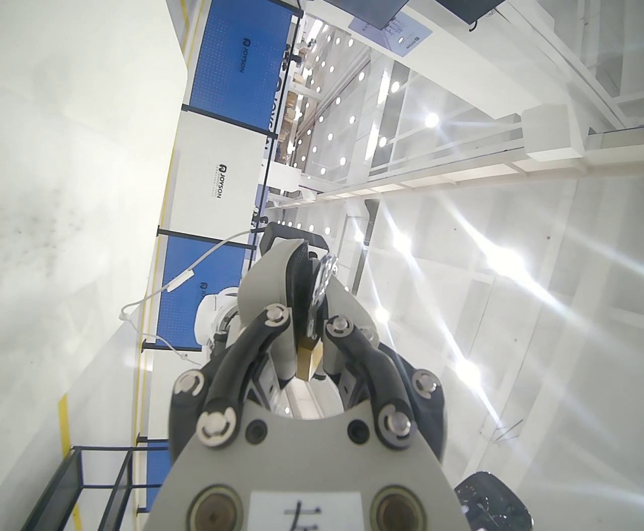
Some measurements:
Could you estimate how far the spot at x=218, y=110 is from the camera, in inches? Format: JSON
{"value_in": 105.2}

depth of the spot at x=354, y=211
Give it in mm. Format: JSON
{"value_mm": 7962}

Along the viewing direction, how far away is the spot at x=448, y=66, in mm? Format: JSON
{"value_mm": 2963}

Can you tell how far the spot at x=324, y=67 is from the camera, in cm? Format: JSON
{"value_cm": 819.2}

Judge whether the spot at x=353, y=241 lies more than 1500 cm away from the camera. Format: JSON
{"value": false}

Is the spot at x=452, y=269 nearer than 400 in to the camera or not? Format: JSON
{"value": true}

